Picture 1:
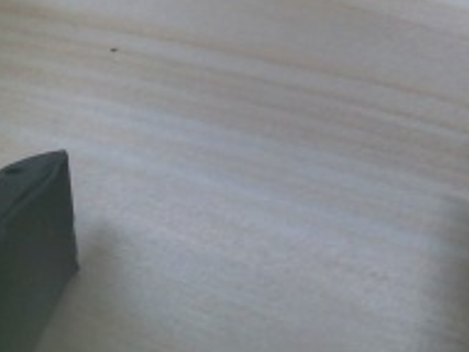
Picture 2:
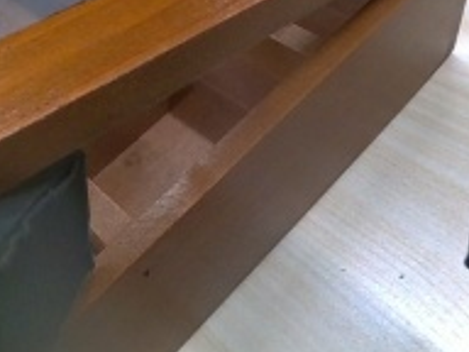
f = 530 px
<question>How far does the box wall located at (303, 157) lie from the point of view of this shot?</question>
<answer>140 mm</answer>
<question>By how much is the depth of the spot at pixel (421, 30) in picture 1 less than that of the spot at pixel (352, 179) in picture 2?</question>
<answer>40 mm</answer>
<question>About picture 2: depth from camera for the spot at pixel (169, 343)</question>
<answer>141 mm</answer>
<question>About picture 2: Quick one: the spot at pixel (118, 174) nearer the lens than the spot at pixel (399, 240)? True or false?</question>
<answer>false</answer>
